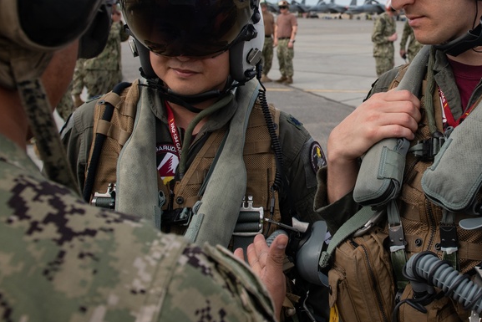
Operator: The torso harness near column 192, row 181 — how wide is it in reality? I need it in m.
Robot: 0.396 m
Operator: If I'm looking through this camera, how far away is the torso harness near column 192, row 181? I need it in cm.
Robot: 190.5 cm
